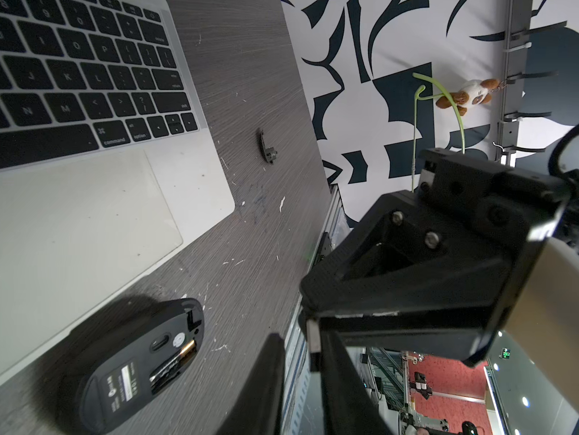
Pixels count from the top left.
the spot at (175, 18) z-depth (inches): 9.9
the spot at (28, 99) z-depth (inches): 5.7
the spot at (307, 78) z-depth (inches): 25.3
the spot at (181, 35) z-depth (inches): 10.1
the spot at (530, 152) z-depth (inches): 21.6
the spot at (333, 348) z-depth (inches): 3.2
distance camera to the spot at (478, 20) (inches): 18.7
